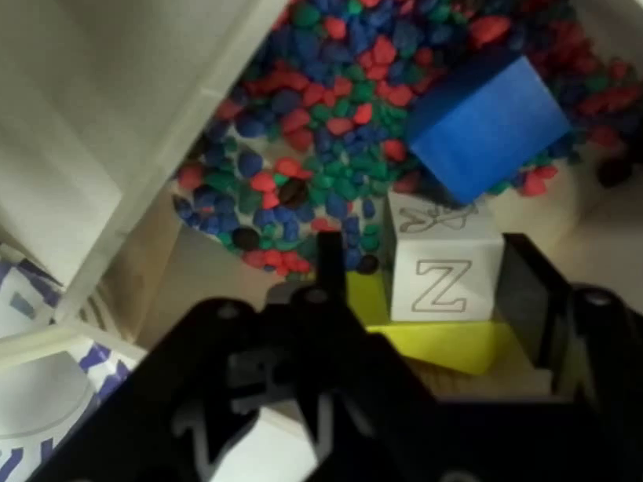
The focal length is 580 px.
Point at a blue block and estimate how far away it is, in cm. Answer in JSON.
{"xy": [490, 128], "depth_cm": 15.2}
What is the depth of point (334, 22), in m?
0.15
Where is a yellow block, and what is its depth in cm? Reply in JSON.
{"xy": [447, 344], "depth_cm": 17.1}
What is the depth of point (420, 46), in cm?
15.8
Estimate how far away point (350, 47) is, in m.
0.16
